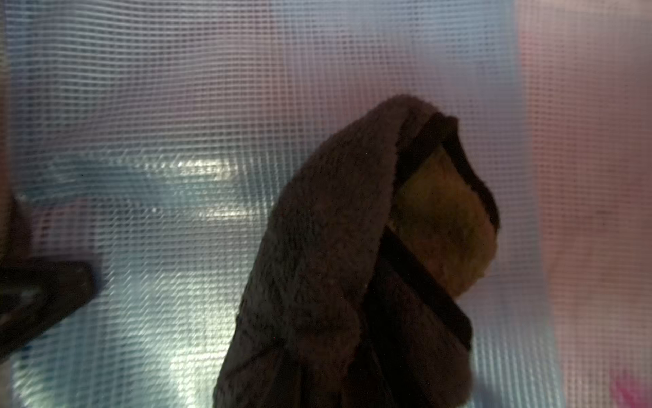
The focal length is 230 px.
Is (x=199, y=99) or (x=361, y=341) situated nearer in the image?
(x=361, y=341)

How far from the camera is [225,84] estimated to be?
0.322 feet

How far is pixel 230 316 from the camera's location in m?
0.098

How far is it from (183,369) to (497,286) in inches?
5.55

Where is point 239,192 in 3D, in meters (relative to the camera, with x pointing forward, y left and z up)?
(0.098, 0.035, 0.004)

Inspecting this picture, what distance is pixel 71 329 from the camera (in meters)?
0.091

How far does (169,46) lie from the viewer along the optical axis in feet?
0.318

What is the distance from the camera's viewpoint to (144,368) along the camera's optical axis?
3.67 inches

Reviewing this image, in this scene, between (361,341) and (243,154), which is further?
(243,154)

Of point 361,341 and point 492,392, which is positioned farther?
point 492,392

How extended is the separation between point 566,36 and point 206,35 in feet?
0.545

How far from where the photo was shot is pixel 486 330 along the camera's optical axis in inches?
4.08

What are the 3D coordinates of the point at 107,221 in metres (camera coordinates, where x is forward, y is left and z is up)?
(0.093, 0.087, -0.007)

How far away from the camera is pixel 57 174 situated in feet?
0.300

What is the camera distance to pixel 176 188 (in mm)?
95

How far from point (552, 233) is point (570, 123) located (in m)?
0.049

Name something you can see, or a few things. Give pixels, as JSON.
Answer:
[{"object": "grey cloth", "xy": [328, 247]}]

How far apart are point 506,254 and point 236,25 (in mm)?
154
